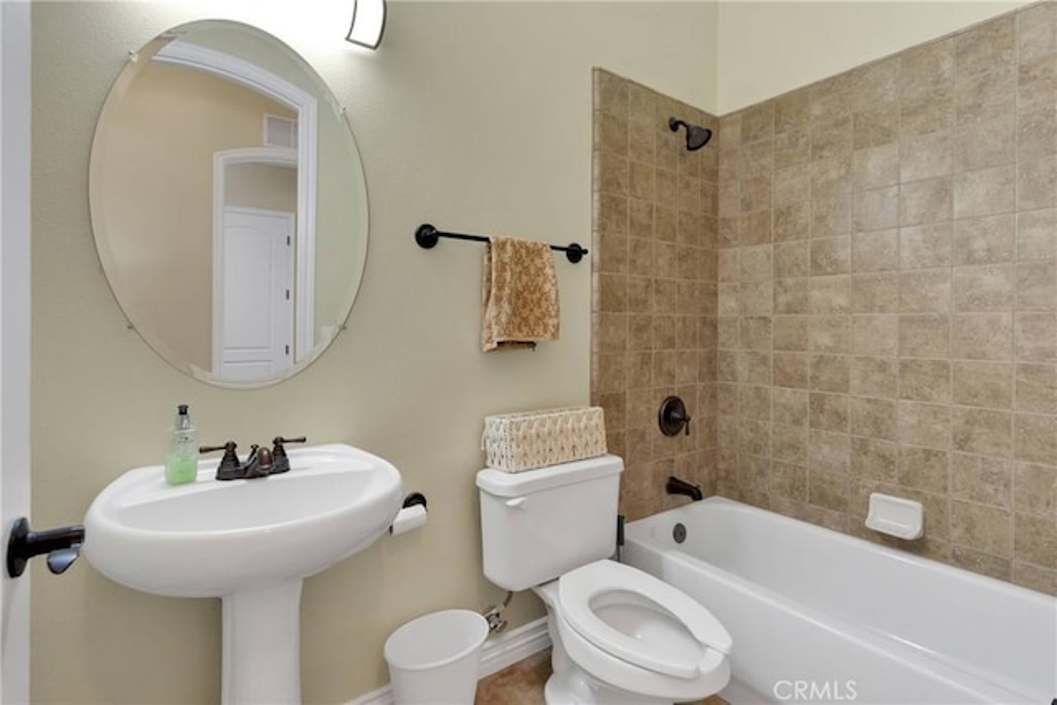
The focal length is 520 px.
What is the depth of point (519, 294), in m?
1.724
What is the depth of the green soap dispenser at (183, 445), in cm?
117.3
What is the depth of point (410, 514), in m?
1.495
